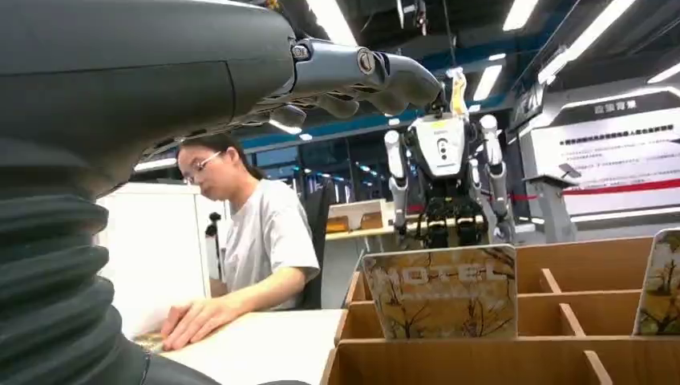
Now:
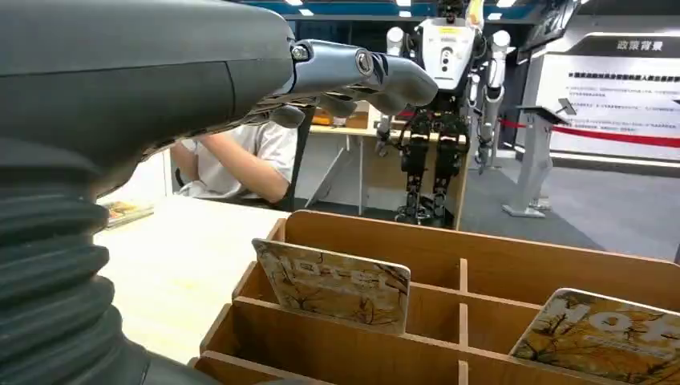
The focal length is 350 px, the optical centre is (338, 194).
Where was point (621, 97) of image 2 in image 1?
[617, 153]
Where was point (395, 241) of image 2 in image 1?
hidden
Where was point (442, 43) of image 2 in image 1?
[436, 136]
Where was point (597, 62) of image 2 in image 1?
[582, 128]
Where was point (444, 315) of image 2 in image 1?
[548, 321]
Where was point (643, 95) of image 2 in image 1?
[638, 148]
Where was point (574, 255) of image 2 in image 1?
[651, 243]
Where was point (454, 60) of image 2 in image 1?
[451, 148]
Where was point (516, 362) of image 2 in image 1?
[644, 339]
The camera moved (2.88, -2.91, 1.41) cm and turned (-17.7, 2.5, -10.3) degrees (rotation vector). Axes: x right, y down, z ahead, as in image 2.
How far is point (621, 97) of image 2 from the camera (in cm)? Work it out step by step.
Same point in image 1: (617, 153)
Lens distortion: small
Without the rotation = (617, 153) rotated by (17.7, -2.5, 10.3) degrees = (622, 93)
Parallax in y = 93 − 97 = -4 px, too small to triangulate
Depth ≈ 382.2 cm
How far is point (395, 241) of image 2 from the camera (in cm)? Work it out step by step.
Same point in image 1: hidden, so can't triangulate
Depth ≈ 16.3 cm
